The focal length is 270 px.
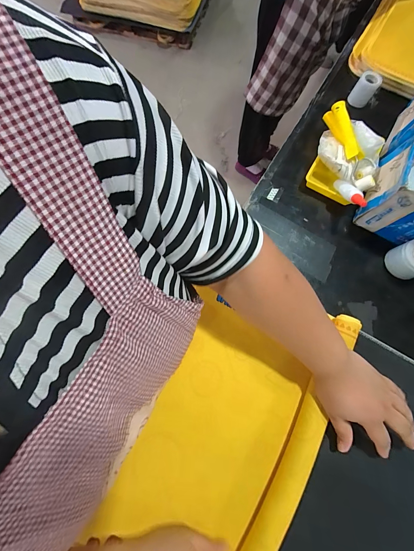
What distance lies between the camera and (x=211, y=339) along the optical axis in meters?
0.455

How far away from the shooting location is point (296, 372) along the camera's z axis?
0.439 m

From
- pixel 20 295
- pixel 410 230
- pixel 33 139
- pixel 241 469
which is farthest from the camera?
pixel 410 230

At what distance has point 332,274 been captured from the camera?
534 mm

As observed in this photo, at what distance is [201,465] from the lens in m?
0.427

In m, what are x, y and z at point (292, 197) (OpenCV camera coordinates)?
(0.191, -0.178, 0.572)

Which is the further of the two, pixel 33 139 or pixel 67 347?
pixel 67 347

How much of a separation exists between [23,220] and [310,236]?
0.528m

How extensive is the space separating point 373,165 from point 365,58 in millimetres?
352

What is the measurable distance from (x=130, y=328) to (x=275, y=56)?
0.968 metres

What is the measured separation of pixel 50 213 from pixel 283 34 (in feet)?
3.075

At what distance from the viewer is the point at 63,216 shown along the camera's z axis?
0.141 m

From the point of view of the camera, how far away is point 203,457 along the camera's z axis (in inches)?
16.94

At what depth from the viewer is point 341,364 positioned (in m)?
0.372

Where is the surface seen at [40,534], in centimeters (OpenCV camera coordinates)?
(-12.1, 18.6, 22.0)

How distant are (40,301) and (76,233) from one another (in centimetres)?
4.2

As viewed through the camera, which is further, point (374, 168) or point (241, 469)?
point (374, 168)

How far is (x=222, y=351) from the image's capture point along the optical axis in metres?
0.453

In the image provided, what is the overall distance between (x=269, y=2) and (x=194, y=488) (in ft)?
3.761

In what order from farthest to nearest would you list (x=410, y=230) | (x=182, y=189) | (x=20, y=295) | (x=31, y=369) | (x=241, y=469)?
(x=410, y=230) → (x=241, y=469) → (x=182, y=189) → (x=31, y=369) → (x=20, y=295)

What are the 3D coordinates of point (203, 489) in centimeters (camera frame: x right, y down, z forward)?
(-0.5, 29.9, 41.8)

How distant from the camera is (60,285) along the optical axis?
155 mm

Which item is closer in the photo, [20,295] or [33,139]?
[33,139]
